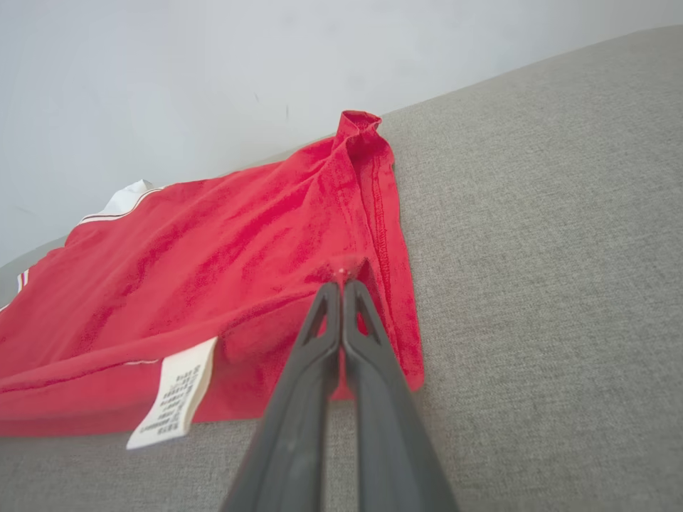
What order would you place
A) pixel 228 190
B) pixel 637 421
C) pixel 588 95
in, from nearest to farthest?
1. pixel 637 421
2. pixel 588 95
3. pixel 228 190

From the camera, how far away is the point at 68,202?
0.685 metres

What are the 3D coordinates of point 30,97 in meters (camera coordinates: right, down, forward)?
(-0.490, -0.250, 0.564)

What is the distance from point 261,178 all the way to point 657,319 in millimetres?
306

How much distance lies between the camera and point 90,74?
1.770 ft

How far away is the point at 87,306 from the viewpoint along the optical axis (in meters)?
0.277

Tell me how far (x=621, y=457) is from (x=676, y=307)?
0.221 ft

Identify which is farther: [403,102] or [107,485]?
[403,102]

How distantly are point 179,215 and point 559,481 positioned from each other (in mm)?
329

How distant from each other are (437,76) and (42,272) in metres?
0.552

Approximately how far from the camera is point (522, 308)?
153 millimetres

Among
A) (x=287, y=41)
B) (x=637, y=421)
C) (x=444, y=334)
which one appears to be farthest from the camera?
(x=287, y=41)

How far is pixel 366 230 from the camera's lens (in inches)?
8.44

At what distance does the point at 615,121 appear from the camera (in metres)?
0.225

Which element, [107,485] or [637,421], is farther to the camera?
[107,485]

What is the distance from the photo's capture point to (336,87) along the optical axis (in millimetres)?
533

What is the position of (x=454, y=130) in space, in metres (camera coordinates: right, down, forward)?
(0.094, -0.104, 0.291)

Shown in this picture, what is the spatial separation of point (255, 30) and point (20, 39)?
347 mm

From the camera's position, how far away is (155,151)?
61.2 centimetres

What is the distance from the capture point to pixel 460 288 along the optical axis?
0.172m

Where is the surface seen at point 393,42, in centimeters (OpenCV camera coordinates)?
(7.2, -29.3, 49.2)

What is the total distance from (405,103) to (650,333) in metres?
0.489

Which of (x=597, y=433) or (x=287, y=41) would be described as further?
(x=287, y=41)
